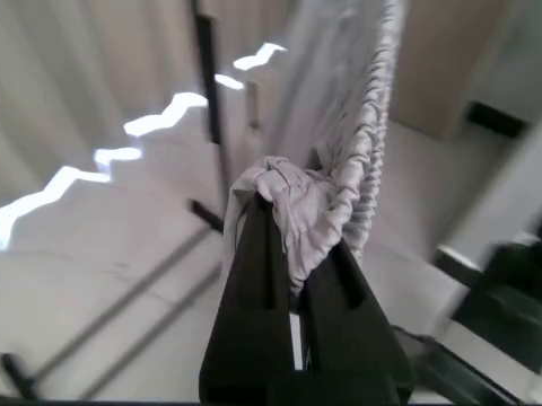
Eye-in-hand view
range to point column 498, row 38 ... 1.3 m.
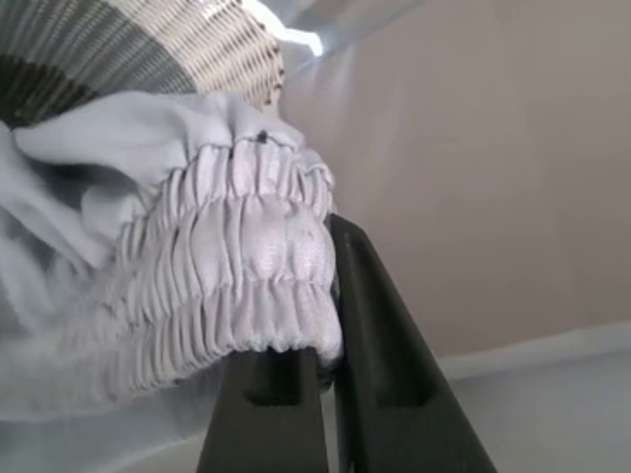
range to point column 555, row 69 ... 1.1 m.
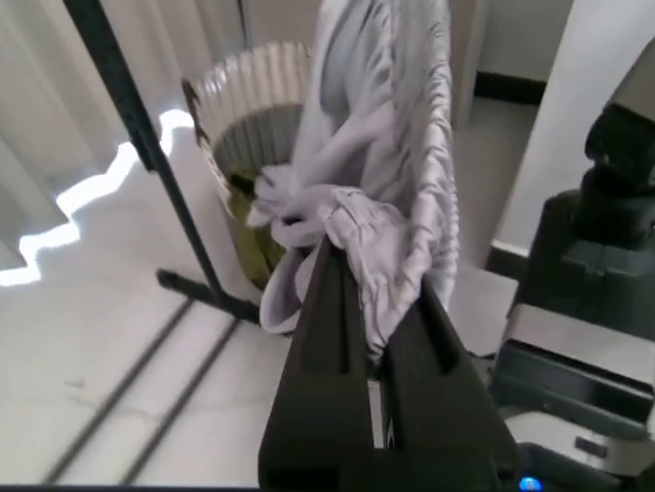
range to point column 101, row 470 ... 0.9 m.
